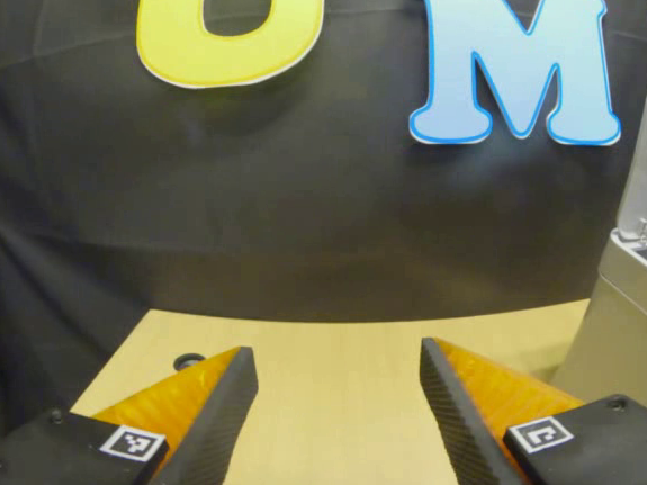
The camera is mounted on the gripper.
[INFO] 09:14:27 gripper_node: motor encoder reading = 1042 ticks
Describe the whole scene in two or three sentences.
A gripper with two dark, ridged fingers and orange parts points towards a light wooden table. Behind the table hangs a dark cloth or sheet with a yellow rounded letter and a light blue M on it, both cut off or close to the top edge. A grey or beige boxy object stands at the right edge.
Which one is less deep in the scene, point (226, 344) or point (302, 187)?
Point (302, 187)
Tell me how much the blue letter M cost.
Can't tell from the photo.
Please determine whether point (611, 183) is closer to the camera than the wooden table at (332, 451). (Y/N)
N
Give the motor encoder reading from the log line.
1042 ticks
is point (512, 324) nearer to camera compared to point (590, 315)
(Y/N)
N
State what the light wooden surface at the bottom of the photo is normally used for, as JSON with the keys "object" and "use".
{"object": "table", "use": "holding or working on things"}
